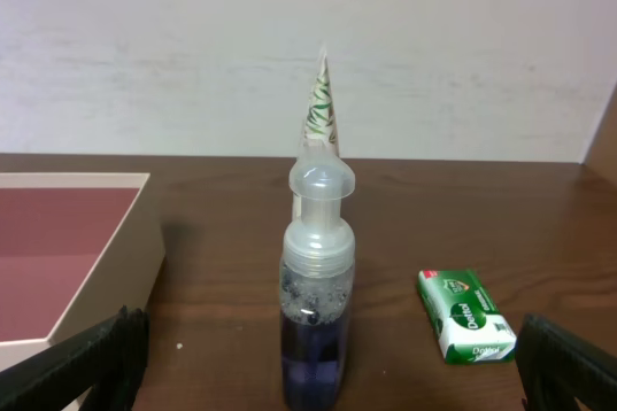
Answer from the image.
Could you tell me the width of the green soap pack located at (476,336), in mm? About 55 millimeters.
